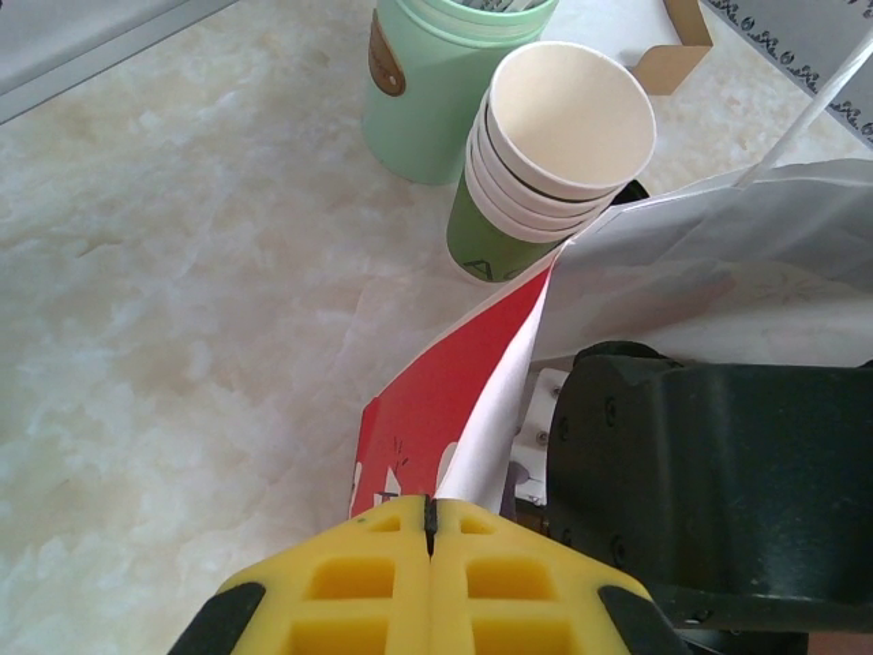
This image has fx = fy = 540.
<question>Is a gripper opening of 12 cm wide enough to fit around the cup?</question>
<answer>Yes</answer>
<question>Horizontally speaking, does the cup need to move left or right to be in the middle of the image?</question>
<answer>Left</answer>
